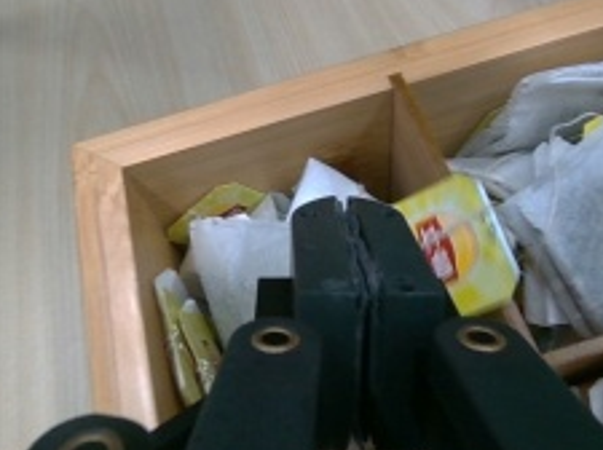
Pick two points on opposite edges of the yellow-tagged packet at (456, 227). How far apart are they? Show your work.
Physical size ≈ 2.6 cm
Endpoints: (432, 185), (500, 303)
Size in pixels = √((500 - 432)² + (303 - 185)²) = 136 px
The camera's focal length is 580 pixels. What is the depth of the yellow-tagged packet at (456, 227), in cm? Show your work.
Distance = focal length × physical size / size in pixels = 580 × 2.6 / 136 = 11.1 cm
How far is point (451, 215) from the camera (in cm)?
11.6
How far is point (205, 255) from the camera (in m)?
0.136
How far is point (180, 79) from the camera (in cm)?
24.8
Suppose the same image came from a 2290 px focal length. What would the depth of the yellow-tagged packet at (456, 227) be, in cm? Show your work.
Distance = focal length × physical size / size in pixels = 2290 × 2.6 / 136 = 43.8 cm
